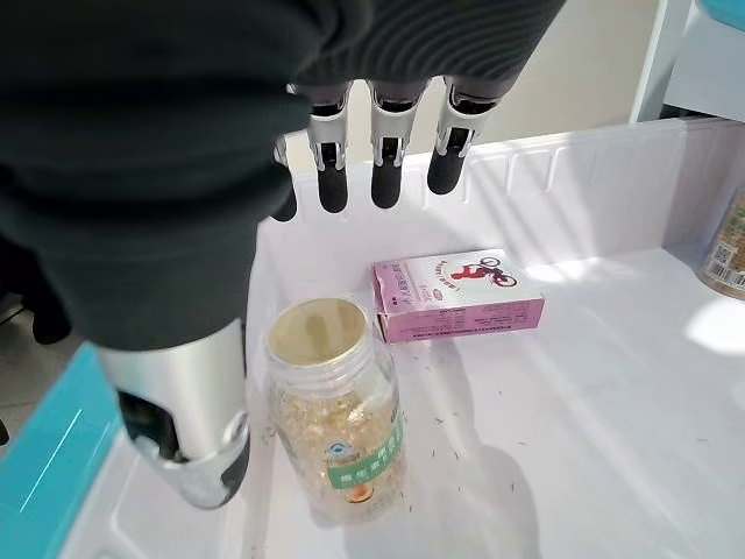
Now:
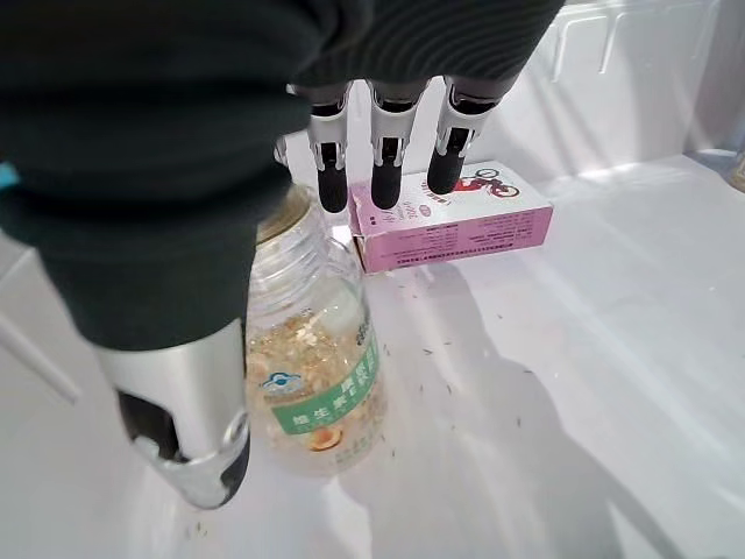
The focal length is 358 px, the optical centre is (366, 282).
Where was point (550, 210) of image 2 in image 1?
[542, 301]
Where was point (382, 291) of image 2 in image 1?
[400, 362]
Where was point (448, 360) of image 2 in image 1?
[456, 429]
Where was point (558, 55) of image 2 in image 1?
[550, 171]
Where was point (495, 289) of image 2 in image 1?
[495, 366]
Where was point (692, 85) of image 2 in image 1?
[662, 198]
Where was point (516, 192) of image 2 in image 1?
[514, 282]
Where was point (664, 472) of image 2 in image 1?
[625, 535]
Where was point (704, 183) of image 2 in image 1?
[675, 279]
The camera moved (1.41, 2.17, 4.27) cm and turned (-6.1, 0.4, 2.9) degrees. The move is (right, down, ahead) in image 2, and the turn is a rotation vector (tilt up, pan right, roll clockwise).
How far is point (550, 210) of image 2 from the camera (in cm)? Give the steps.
In image 1: (542, 301)
Lens distortion: small
Corrected for the turn = (542, 301) rotated by (6.1, -0.4, -2.9) degrees = (539, 254)
Shift in y = 254 - 210 = 44 px
Pixels from centre = 254 - 282 = -28 px
Depth = (focal length · move down - pixels from centre · move ahead) / shift = (358 · 2.17 - (-28) · 4.27) / 44 = (776.86 - (-119.56)) / 44 = 896.42 / 44 = 20.4 cm
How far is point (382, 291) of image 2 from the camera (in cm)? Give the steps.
In image 1: (400, 362)
Lens distortion: small
Corrected for the turn = (400, 362) rotated by (6.1, -0.4, -2.9) degrees = (400, 321)
Shift in y = 321 - 291 = 30 px
Pixels from centre = 321 - 282 = 39 px
Depth = (focal length · move down - pixels from centre · move ahead) / shift = (358 · 2.17 - 39 · 4.27) / 30 = (776.86 - 166.53) / 30 = 610.33 / 30 = 20.3 cm
